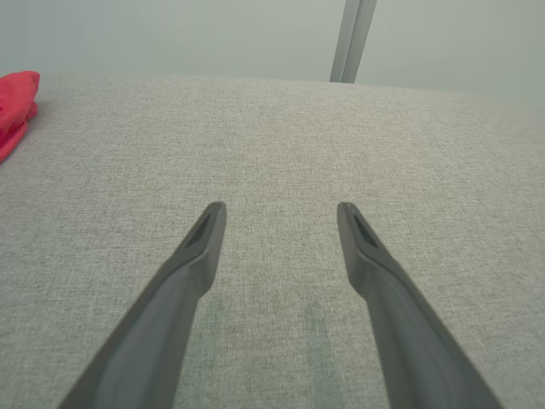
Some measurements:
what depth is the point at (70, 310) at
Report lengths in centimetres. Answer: 12.3
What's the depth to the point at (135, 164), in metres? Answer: 0.191
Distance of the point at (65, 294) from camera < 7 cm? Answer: No
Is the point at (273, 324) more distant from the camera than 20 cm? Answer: No
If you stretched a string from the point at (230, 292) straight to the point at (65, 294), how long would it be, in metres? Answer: 0.076
